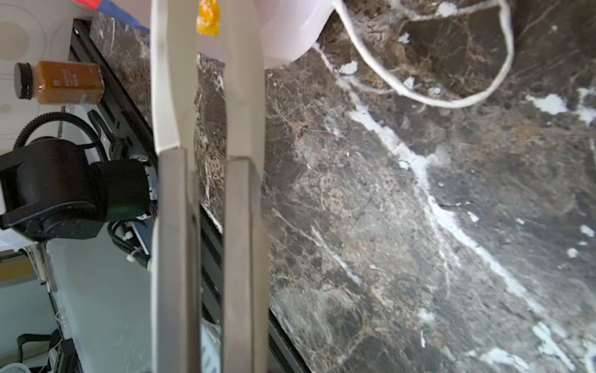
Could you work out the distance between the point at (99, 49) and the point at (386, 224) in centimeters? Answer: 44.7 cm
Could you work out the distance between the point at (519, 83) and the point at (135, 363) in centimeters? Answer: 51.0 cm
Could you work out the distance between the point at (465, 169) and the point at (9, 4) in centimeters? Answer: 57.7 cm
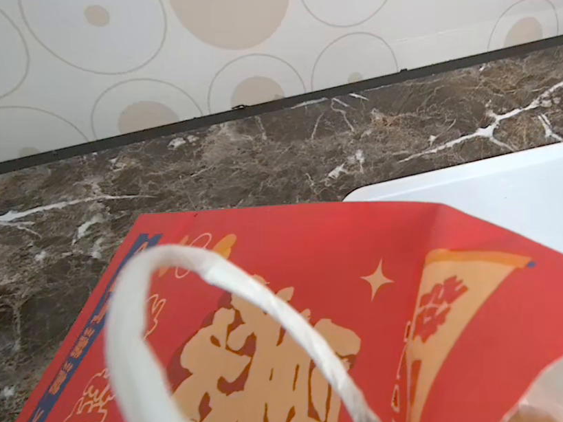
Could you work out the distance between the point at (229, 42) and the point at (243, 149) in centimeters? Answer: 10.0 cm
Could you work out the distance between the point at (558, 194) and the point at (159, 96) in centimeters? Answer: 40.5 cm
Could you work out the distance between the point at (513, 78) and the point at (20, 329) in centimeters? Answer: 50.9 cm
